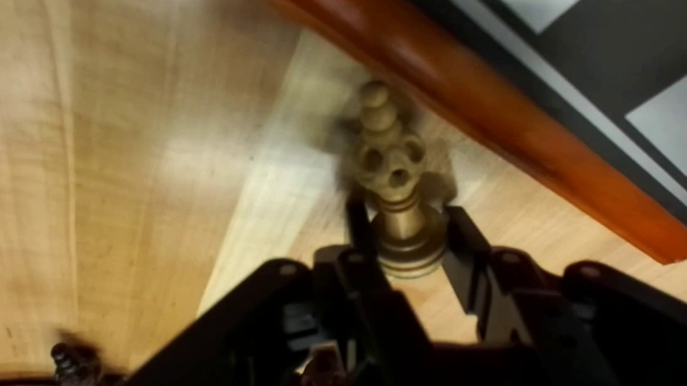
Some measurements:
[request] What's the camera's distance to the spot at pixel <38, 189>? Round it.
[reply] Roughly 15 centimeters from the viewpoint.
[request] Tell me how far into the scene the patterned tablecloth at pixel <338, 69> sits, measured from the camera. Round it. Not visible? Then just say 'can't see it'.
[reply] can't see it
